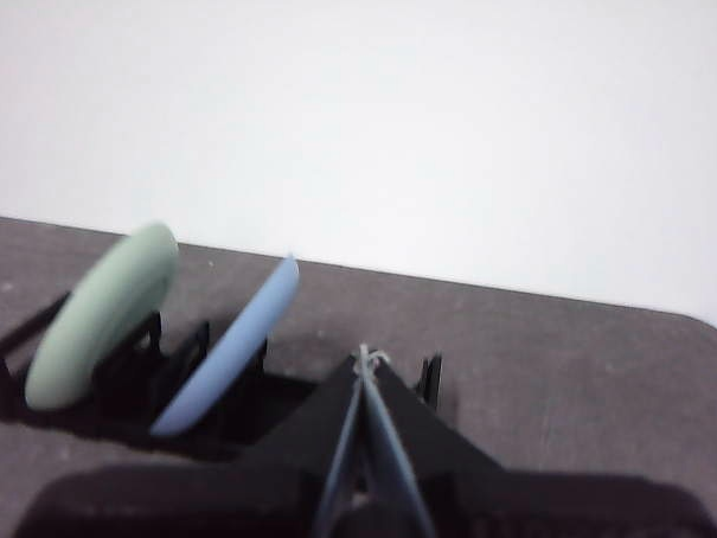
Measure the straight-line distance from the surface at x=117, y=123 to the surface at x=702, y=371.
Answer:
The distance is about 85.9 cm.
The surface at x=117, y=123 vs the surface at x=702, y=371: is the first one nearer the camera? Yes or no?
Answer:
No
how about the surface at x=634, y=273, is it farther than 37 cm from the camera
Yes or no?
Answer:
Yes
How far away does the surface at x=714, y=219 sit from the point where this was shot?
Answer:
The depth is 70.2 cm.
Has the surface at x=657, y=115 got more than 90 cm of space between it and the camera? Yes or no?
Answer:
No
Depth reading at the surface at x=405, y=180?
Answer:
Looks like 75.5 cm.
